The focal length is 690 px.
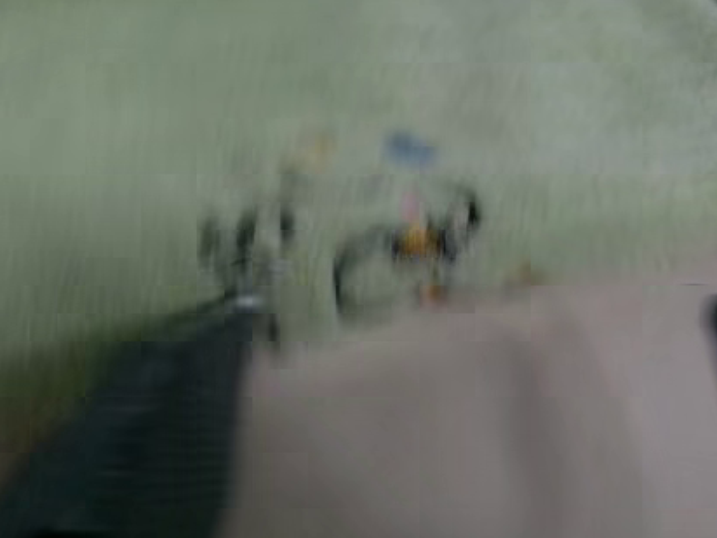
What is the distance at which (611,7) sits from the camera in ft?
0.593

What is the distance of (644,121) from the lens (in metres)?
0.151

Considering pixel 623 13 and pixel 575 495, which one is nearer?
pixel 575 495

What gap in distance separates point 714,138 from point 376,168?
0.272 feet

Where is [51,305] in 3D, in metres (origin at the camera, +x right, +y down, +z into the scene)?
(-0.044, 0.005, 0.103)

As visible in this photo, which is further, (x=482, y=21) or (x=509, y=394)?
(x=482, y=21)

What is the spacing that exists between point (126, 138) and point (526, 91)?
83 mm

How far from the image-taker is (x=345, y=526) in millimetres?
103

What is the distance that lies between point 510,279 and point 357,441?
0.043 m

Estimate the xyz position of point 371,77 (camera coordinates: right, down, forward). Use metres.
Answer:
(0.003, -0.040, 0.142)

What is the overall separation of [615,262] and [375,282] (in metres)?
0.050

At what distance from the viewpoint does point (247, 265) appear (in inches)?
4.48

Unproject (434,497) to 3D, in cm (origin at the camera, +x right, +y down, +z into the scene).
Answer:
(1.2, 3.6, 10.9)

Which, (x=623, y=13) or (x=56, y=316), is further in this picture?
(x=623, y=13)

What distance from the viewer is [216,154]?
0.121 meters

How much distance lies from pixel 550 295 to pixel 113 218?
7.9 centimetres

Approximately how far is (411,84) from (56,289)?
0.079 m

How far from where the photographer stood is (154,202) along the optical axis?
0.370 ft

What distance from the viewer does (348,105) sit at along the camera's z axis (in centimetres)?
13.5

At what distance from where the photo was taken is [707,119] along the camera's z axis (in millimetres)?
156

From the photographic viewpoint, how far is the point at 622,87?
0.158 meters
